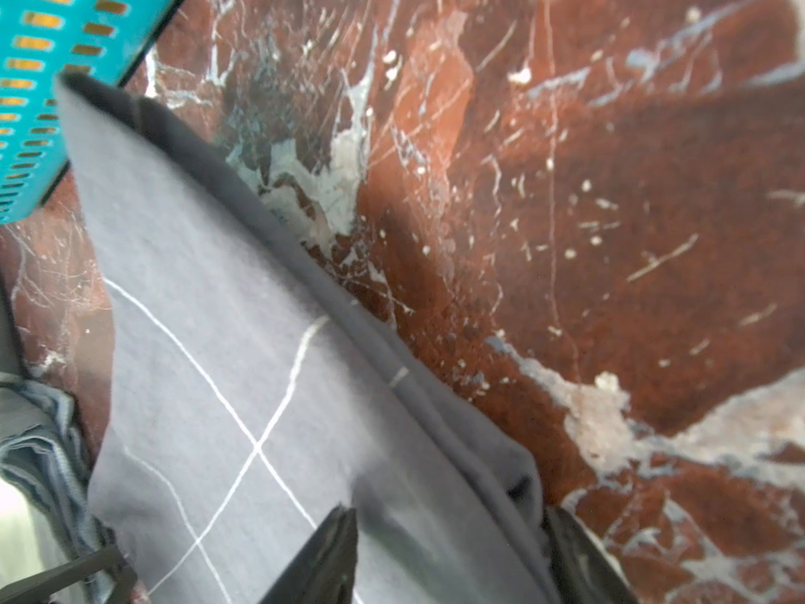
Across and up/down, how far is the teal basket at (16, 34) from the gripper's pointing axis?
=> 0.138 m left and 0.110 m up
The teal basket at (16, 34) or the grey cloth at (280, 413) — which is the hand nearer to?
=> The grey cloth
